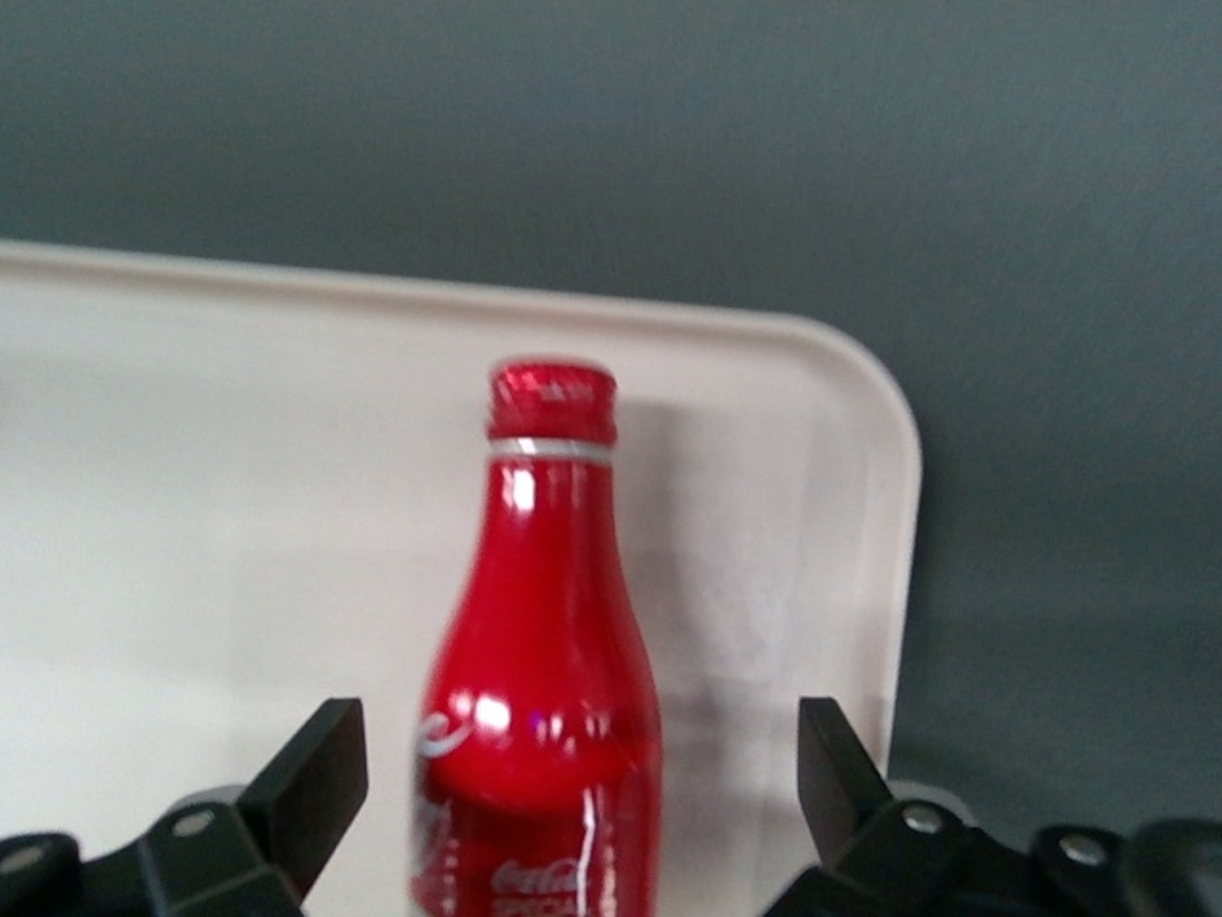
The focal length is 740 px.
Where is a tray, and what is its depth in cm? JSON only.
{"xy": [243, 447], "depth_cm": 20.8}
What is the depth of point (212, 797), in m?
0.109
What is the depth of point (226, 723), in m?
0.200
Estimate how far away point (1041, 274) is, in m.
0.185
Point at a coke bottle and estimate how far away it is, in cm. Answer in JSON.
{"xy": [537, 801], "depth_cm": 14.0}
